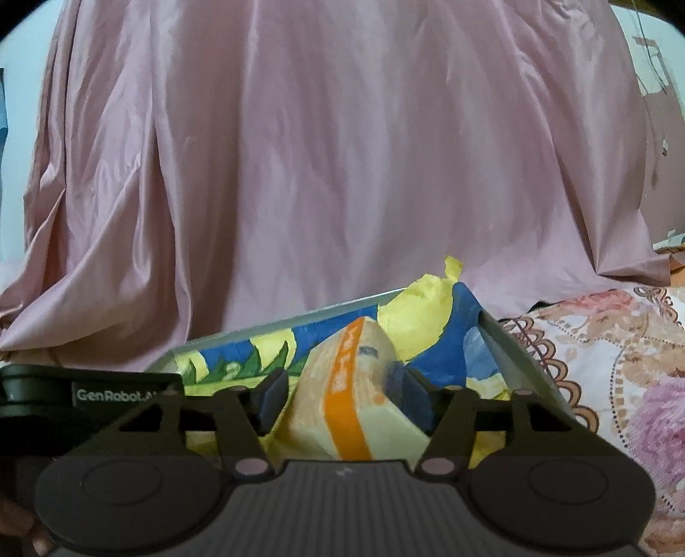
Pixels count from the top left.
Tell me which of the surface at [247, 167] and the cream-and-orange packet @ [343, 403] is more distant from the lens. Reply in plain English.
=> The surface at [247, 167] is deeper.
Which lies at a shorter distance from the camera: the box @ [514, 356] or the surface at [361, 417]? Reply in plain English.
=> Looks like the surface at [361, 417].
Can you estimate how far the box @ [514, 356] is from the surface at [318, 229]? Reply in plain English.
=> I'd say 31.4 cm.
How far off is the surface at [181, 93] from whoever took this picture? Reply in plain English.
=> Around 30.8 cm.
